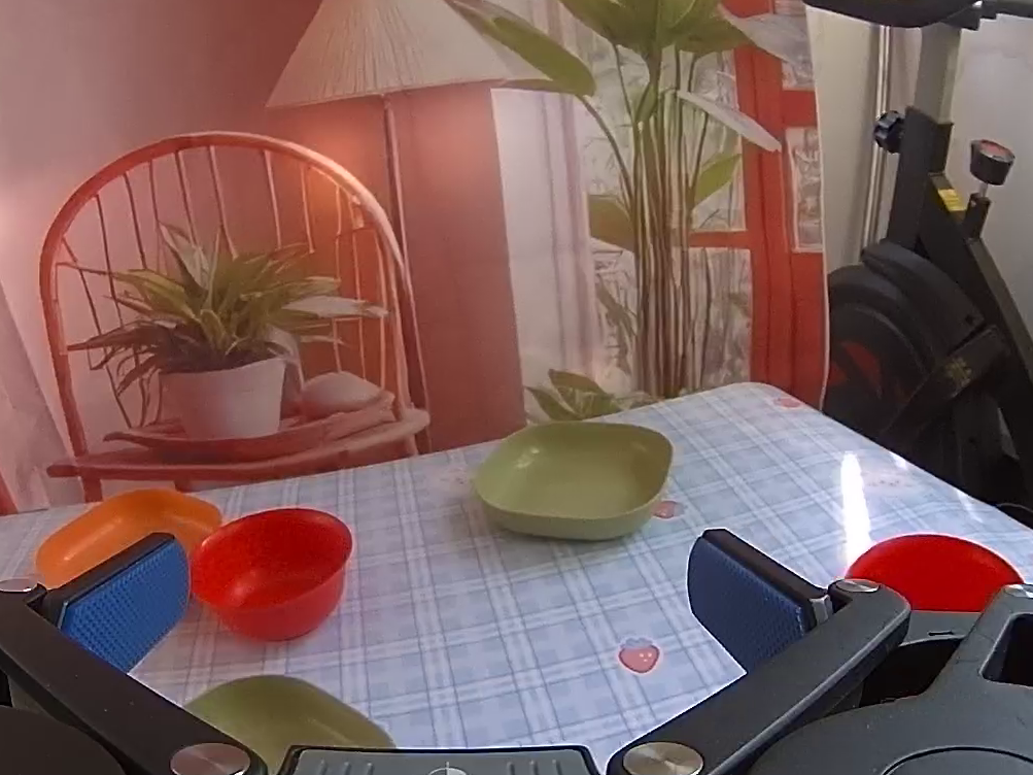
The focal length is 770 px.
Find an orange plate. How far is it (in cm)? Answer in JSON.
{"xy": [64, 545], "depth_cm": 58.6}
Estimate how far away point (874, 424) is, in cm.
93.4
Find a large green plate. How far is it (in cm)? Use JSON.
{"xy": [562, 480], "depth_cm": 62.8}
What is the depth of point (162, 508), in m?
0.633
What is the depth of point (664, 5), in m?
0.750
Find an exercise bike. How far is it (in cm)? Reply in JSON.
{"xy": [934, 364], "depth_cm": 80.3}
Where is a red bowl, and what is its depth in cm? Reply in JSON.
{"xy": [270, 573], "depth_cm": 54.3}
